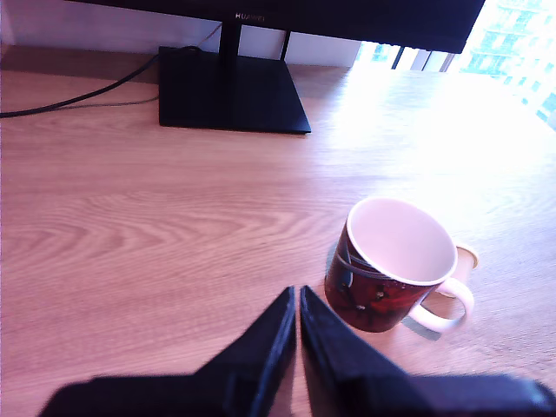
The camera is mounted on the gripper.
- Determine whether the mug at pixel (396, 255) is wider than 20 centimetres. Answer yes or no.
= no
